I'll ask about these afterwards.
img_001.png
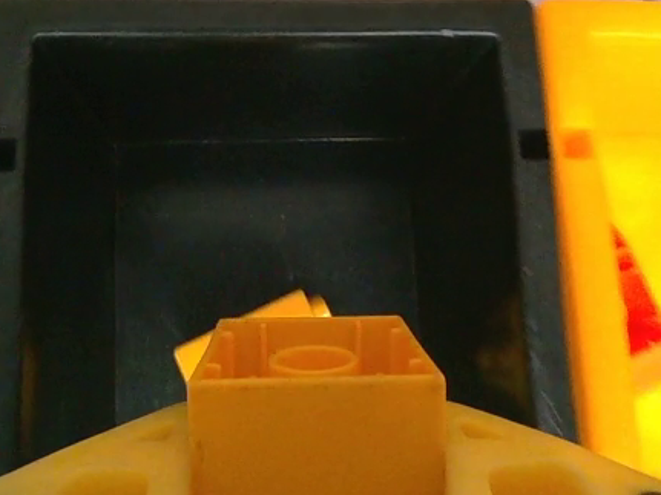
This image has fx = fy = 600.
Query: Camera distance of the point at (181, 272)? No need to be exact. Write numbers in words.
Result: One hundred ninety-two millimetres.
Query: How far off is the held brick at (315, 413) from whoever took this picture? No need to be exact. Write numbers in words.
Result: Sixty-nine millimetres.
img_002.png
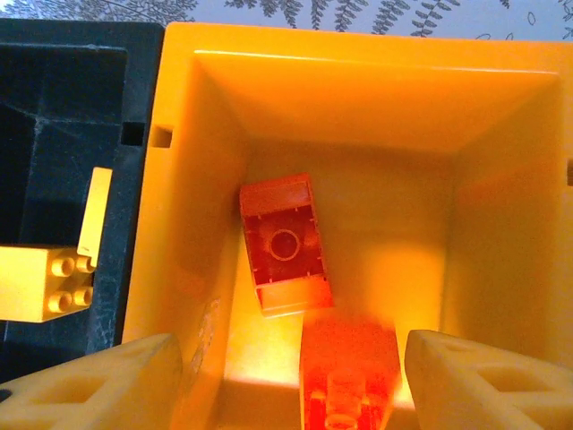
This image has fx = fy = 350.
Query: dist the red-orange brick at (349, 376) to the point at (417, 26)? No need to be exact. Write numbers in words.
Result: One hundred sixty-five millimetres.
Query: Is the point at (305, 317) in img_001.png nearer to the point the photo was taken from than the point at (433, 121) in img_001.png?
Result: Yes.
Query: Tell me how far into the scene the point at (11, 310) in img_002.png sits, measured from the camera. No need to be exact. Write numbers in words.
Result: One hundred fifty millimetres.
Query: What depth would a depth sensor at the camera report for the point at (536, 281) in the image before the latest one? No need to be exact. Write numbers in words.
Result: One hundred twenty-seven millimetres.
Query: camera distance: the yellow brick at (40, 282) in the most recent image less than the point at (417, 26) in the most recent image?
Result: Yes.
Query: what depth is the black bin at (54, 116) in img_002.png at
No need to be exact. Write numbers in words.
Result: One hundred eighty-five millimetres.
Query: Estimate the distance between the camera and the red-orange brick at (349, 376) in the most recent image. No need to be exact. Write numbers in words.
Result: One hundred nineteen millimetres.
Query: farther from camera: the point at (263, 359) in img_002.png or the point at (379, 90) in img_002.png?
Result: The point at (263, 359) in img_002.png.
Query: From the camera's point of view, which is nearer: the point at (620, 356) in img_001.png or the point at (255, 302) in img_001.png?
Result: The point at (620, 356) in img_001.png.
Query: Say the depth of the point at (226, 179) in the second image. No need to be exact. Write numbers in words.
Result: One hundred forty-one millimetres.
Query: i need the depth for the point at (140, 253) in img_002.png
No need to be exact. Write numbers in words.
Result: Ninety-eight millimetres.
